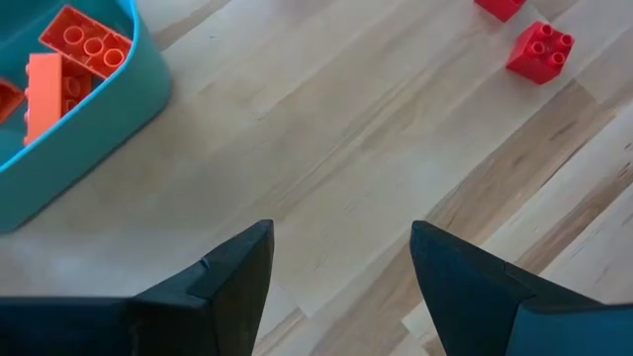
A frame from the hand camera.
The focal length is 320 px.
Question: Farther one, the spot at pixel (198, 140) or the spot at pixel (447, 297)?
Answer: spot at pixel (198, 140)

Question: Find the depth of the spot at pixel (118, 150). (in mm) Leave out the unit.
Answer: 238

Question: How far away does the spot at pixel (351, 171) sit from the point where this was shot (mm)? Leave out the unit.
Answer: 243

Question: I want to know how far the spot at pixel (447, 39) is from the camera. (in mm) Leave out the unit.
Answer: 257

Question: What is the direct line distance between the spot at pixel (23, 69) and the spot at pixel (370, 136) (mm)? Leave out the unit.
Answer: 265

